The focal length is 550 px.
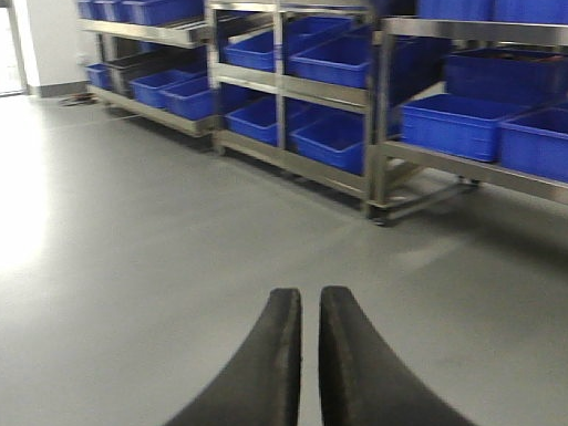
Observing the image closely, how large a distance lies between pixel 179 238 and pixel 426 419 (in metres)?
2.37

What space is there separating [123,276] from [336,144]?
1.33 m

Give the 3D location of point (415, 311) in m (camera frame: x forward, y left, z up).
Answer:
(1.811, -0.435, -0.325)

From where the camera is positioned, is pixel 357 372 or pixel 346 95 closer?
pixel 357 372

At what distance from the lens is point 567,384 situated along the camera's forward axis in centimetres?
146.5

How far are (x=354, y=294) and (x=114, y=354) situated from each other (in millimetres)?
799

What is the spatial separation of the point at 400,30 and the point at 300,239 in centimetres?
94.0

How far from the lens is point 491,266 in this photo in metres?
2.09

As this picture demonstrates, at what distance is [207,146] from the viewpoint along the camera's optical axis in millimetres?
3650

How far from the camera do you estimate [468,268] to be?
2076mm

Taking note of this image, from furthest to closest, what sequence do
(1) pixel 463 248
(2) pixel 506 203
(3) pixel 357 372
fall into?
(2) pixel 506 203, (1) pixel 463 248, (3) pixel 357 372

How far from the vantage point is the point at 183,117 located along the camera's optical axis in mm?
3555

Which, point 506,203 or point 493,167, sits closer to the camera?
point 493,167

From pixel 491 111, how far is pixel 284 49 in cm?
105.3

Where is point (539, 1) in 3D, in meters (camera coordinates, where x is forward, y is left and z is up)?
(1.706, -0.815, 0.675)

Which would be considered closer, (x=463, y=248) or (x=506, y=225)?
(x=463, y=248)

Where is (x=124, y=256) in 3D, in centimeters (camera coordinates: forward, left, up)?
(225.7, 64.2, -17.3)

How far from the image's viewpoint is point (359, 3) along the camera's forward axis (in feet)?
7.21

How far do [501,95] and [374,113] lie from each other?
21.03 inches

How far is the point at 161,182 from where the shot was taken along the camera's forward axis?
10.042 ft

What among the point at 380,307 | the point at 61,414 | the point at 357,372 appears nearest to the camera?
the point at 357,372

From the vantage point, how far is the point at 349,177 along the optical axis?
2.56 metres

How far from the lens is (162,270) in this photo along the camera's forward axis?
2.13m
